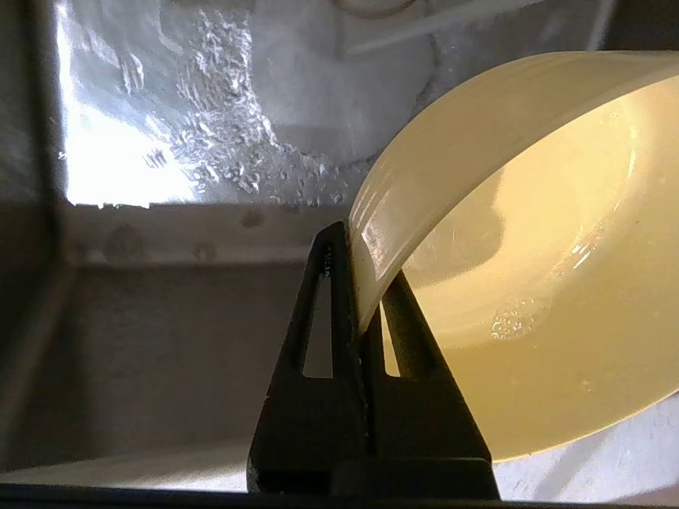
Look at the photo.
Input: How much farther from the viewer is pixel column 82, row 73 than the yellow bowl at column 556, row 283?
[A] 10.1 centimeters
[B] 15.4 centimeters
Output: [B]
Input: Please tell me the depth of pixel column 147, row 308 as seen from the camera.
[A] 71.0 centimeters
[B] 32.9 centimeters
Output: [B]
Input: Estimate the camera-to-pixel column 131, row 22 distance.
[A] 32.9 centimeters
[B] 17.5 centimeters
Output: [A]
